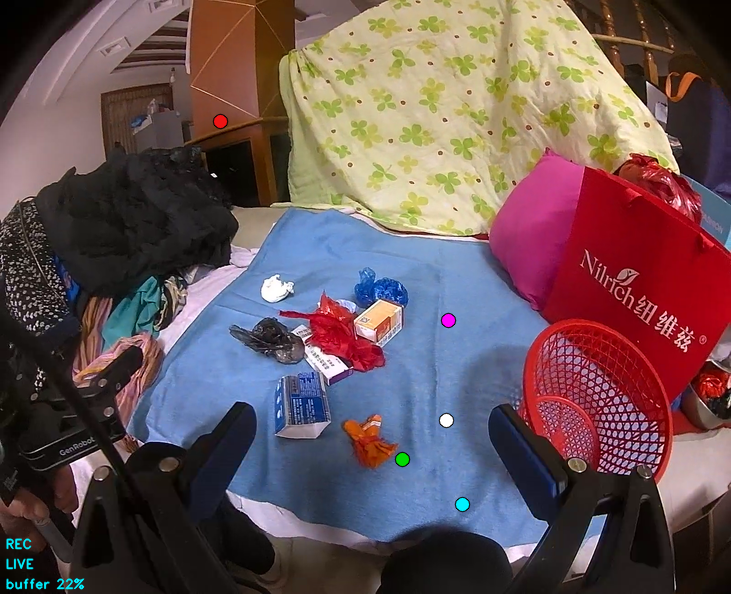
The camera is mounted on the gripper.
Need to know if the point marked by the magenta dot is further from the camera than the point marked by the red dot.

no

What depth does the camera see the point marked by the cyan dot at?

26.9 cm

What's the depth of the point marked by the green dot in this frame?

31.7 cm

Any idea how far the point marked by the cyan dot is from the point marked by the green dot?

9.6 cm

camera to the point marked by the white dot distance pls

35.5 cm

